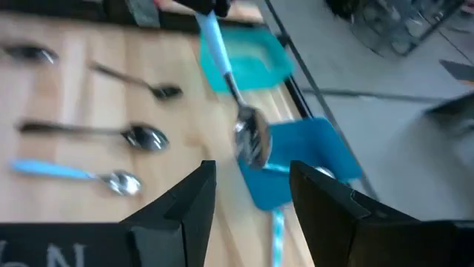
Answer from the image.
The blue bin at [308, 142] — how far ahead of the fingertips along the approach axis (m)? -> ~0.352 m
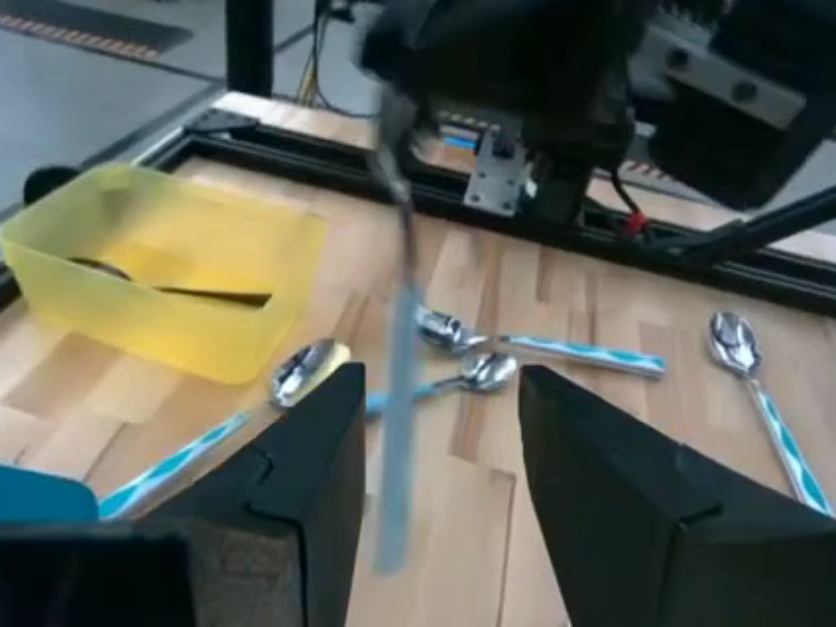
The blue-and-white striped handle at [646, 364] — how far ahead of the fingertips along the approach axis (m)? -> ~0.327 m
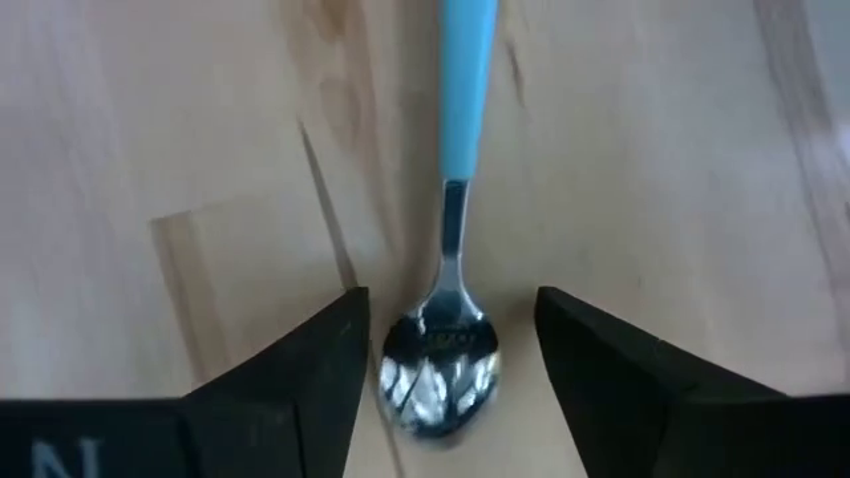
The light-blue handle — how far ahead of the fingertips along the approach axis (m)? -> ~0.006 m
